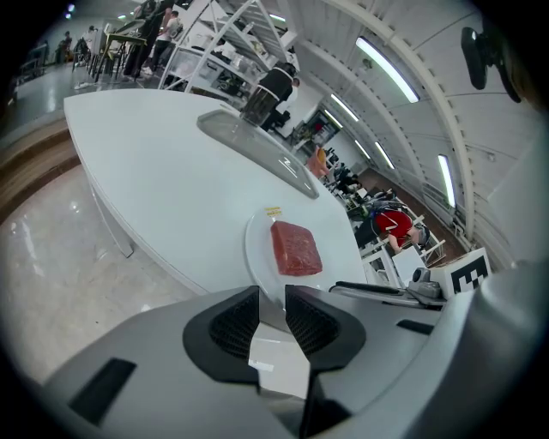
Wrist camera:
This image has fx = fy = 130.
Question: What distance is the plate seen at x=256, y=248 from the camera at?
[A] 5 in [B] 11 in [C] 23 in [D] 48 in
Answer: [A] 5 in

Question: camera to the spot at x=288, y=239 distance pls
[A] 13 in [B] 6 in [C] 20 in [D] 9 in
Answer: [B] 6 in

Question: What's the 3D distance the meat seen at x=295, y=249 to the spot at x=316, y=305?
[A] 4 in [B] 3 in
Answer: [B] 3 in

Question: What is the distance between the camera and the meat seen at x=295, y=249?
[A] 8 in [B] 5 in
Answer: [B] 5 in

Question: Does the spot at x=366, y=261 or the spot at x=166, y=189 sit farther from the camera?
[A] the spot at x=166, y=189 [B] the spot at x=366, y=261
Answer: [B] the spot at x=366, y=261

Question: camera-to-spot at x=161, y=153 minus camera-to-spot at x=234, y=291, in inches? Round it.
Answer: 1 in

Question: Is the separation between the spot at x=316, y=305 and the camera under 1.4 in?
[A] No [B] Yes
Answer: [A] No

